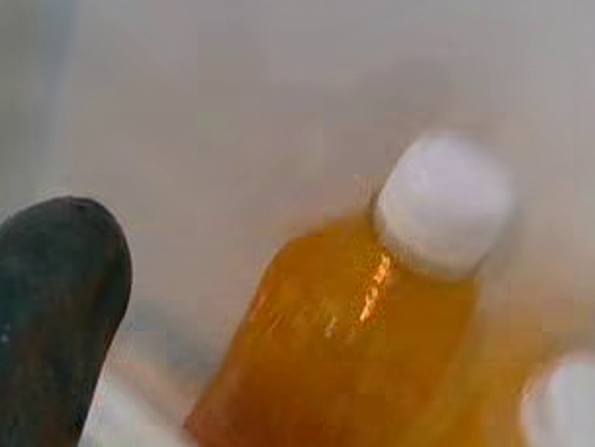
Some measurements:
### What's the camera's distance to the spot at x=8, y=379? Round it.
3 inches

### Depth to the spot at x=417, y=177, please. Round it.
7 inches

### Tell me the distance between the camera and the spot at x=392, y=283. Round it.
7 inches

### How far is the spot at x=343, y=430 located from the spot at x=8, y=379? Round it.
6 inches

